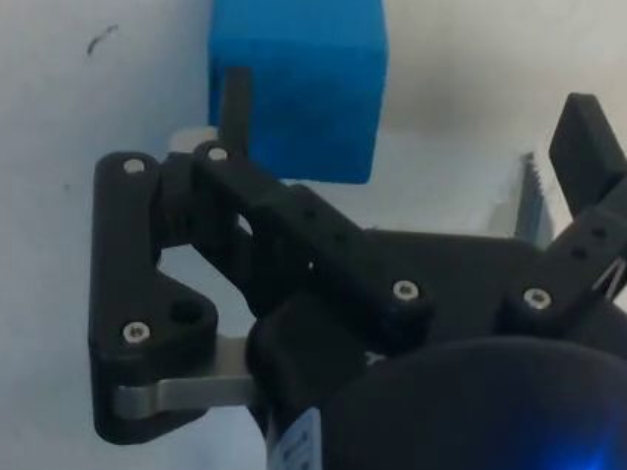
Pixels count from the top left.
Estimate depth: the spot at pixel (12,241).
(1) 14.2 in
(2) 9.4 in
(1)
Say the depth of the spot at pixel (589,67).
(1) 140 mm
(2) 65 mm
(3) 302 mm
(3)
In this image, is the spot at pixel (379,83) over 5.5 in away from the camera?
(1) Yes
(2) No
(1)
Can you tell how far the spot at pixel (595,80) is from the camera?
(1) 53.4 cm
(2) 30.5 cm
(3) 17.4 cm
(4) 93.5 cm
(2)
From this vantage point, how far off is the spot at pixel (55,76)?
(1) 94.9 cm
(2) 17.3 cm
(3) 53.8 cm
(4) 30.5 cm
(4)
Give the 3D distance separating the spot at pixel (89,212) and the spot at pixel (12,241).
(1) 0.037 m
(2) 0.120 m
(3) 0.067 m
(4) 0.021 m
(1)
